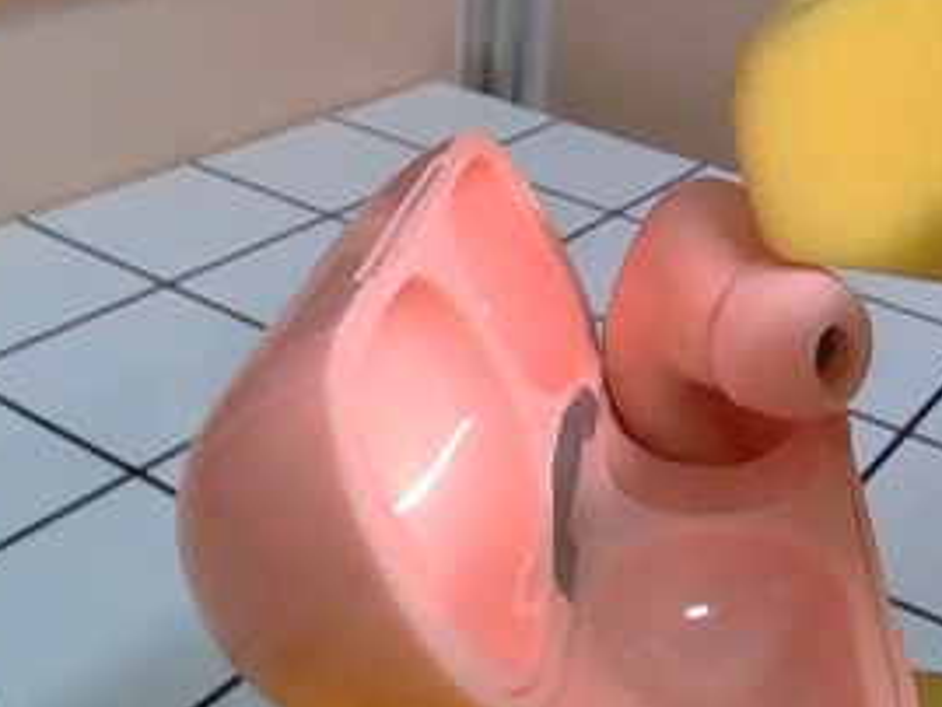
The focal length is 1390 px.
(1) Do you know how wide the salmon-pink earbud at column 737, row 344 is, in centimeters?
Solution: Best guess: 1.8 centimeters.
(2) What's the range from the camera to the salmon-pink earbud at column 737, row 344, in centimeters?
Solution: Close to 9.7 centimeters.
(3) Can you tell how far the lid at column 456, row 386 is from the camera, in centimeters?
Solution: I'd say 8.1 centimeters.
